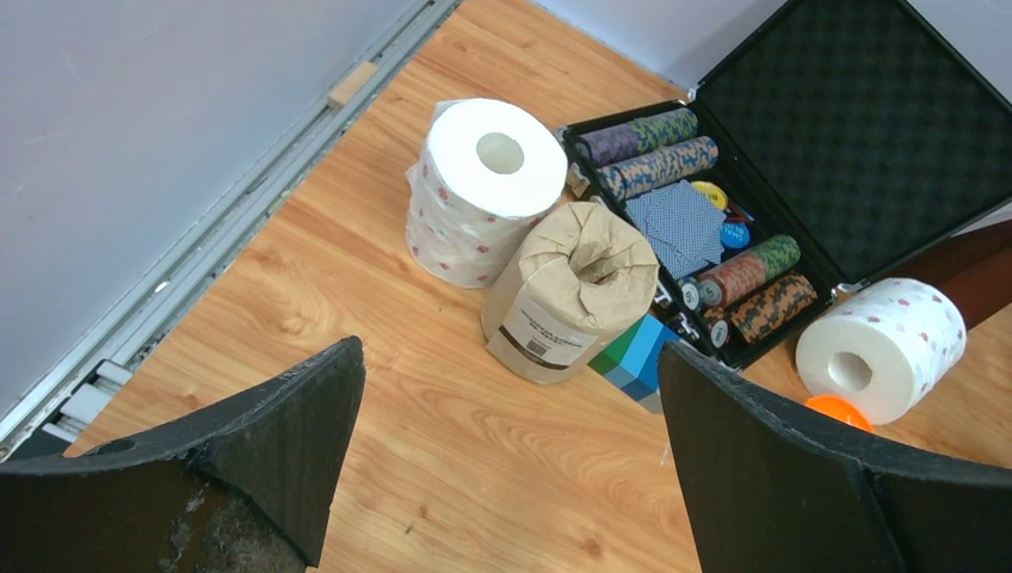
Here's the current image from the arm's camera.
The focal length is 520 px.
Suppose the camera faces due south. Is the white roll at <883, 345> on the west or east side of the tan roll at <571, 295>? west
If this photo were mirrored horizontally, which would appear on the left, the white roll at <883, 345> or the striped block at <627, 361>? the white roll
